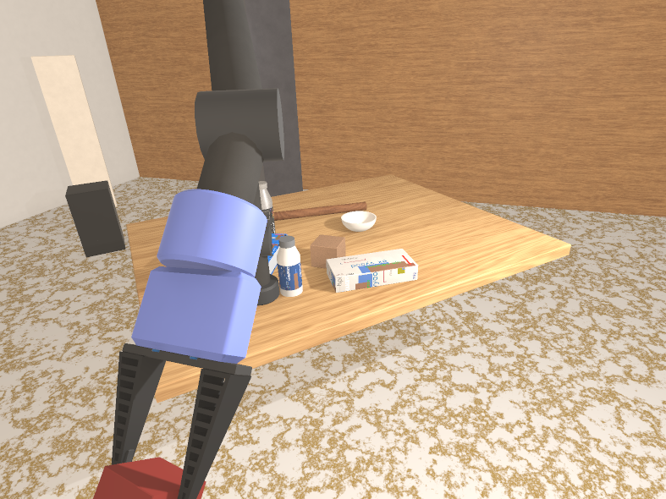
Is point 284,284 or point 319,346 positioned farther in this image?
point 319,346

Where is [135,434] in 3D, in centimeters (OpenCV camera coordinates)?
(-13.3, 12.5, 27.4)

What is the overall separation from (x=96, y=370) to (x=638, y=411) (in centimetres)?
222.9

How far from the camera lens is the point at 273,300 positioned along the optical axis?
2.570 ft

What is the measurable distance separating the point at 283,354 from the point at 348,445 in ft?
3.020

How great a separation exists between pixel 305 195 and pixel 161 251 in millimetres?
1111

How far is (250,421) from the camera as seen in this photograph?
5.052 ft

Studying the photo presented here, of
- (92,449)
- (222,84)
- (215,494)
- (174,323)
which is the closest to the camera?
(174,323)

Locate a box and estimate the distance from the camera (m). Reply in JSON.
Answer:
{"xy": [371, 270], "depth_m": 0.814}

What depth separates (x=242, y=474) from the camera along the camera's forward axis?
1.345m

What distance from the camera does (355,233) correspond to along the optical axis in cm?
106.7

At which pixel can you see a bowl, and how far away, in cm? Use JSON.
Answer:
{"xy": [359, 219], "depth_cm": 112.3}

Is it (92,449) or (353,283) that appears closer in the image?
(353,283)

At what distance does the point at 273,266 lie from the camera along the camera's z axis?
35.60 inches

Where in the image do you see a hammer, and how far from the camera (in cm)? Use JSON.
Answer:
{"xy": [320, 211], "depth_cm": 117.9}

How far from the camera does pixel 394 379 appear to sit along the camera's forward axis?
171.1 centimetres

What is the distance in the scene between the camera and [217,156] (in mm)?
296

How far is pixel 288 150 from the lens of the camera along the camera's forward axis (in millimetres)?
2111

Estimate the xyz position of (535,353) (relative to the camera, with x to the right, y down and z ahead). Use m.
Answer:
(0.909, 0.470, 1.820)

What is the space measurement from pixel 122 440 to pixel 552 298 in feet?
7.738
